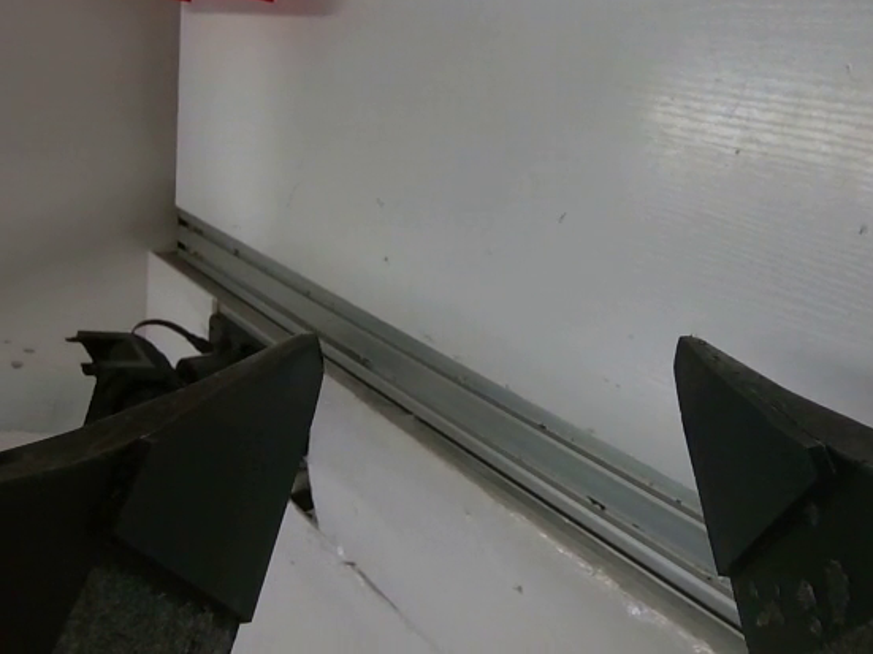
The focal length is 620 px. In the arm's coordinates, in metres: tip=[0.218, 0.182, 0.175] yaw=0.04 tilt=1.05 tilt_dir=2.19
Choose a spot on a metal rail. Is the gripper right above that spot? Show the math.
Metal rail: pixel (623, 502)
Going straight down, the gripper lands at: (763, 300)
Error right in the image ≈ -0.071 m
Error up in the image ≈ -0.110 m
Image right, in the arm's axes = (cos(yaw), sin(yaw)) = (cos(0.04), sin(0.04)) = (0.999, 0.040)
Image up, in the arm's axes = (-sin(yaw), cos(yaw)) = (-0.040, 0.999)
Move = error right × image right + error up × image up = -0.071 × (0.999, 0.040) + (-0.110) × (-0.040, 0.999) = (-0.067, -0.113) m
Target = tip + move = (0.218, 0.182) + (-0.067, -0.113) = (0.151, 0.069) m
Length of the move = √((-0.067)² + (-0.113)²) = 0.131 m
Lined up (within 0.02 m)? 0.131 ≥ 0.02, so no
